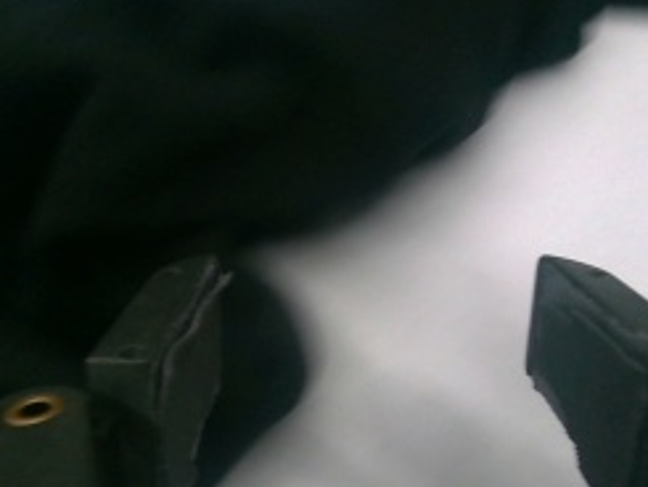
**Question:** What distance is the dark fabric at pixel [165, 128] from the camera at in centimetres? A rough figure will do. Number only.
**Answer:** 15

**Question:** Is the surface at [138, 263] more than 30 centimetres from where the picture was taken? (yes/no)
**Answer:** no

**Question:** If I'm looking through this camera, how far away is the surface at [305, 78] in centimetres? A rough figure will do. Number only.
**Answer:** 17

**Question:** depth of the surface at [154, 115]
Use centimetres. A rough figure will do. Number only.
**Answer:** 15

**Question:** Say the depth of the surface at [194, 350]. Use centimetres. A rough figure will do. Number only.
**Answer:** 8

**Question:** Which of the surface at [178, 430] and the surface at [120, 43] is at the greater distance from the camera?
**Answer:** surface at [120, 43]

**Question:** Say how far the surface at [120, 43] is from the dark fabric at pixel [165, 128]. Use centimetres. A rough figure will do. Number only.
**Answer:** 4

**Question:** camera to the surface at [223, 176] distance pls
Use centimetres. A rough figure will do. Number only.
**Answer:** 16

